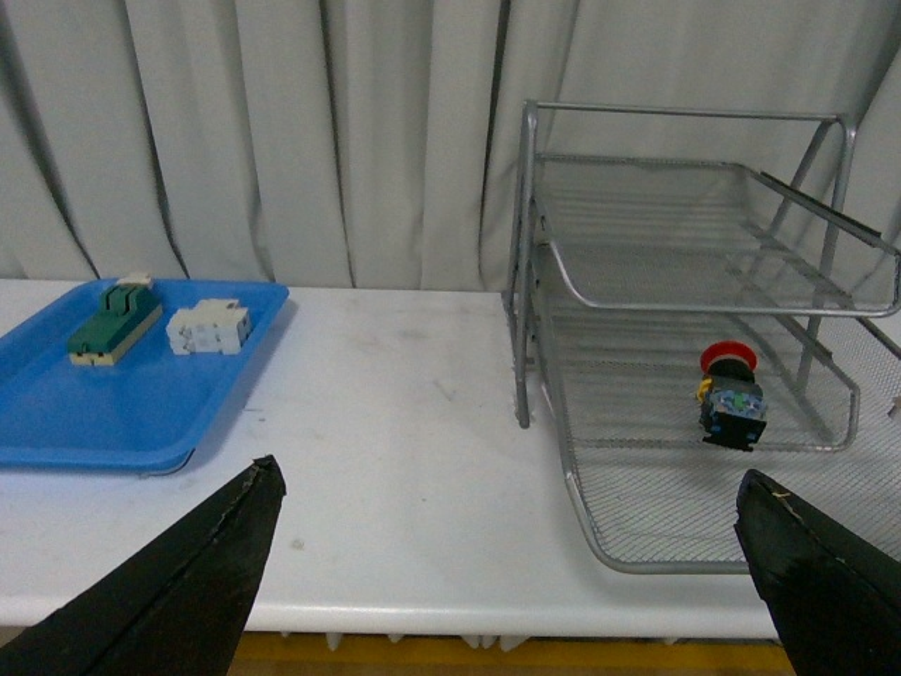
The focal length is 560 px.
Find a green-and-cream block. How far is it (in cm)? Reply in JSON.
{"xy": [114, 324], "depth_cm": 60.0}
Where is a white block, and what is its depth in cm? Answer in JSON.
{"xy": [209, 328], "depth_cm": 58.2}
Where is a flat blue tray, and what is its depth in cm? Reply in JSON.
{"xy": [128, 396], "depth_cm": 54.0}
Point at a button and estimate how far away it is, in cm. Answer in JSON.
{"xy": [732, 402], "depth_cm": 36.5}
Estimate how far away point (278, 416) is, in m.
0.520
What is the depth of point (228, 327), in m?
0.581
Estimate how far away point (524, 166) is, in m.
0.504
